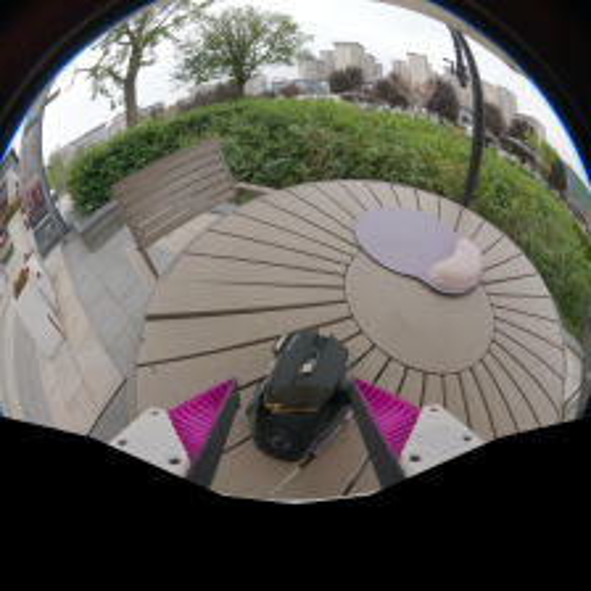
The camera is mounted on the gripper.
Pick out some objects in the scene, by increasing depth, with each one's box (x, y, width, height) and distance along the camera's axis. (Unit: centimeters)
- purple mouse pad: [356, 206, 127, 87], 35.9 cm
- brown wooden chair: [111, 140, 161, 137], 70.7 cm

